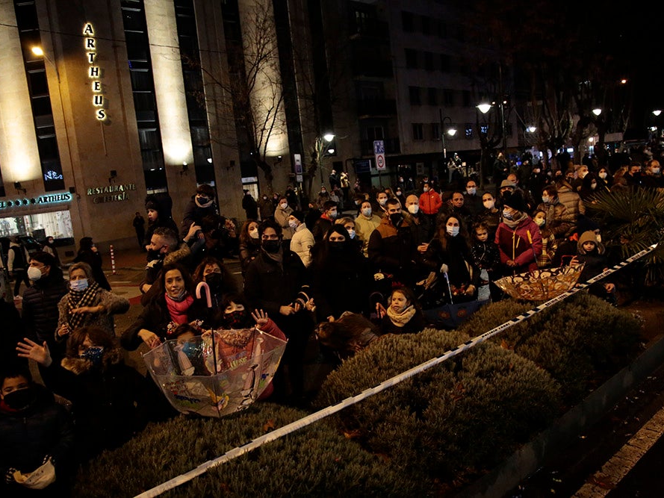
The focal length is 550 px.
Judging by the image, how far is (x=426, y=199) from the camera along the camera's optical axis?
10603 millimetres

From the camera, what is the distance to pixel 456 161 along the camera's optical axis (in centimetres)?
4395

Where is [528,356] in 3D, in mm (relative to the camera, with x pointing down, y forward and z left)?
(942, 4794, -1720)

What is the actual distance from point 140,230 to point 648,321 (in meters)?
21.6

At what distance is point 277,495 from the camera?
9.25 feet

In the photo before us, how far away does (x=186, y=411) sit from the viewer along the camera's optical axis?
3306mm

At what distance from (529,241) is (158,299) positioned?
4.68 m

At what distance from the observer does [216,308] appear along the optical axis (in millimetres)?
5050

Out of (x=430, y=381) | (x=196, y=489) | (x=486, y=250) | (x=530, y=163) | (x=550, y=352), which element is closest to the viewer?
(x=196, y=489)

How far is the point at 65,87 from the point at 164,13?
6.69m

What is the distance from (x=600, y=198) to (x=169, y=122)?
2502 cm

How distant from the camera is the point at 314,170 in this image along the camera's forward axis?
28074 millimetres

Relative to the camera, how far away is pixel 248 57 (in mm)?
31024

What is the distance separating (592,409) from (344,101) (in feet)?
122

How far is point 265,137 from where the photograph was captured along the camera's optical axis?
3276 centimetres

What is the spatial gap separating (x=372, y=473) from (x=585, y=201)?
7253 mm

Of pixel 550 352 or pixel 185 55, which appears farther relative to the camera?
pixel 185 55

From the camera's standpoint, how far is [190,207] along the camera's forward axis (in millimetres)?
7284

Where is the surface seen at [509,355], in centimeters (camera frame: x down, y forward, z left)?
(85, 440, -143)

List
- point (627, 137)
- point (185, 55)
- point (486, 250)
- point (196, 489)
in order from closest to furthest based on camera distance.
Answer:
point (196, 489)
point (486, 250)
point (185, 55)
point (627, 137)

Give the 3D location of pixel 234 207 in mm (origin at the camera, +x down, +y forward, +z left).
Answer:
(-2426, 31661, 5632)

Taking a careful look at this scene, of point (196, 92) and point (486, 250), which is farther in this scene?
point (196, 92)

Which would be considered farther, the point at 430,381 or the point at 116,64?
the point at 116,64
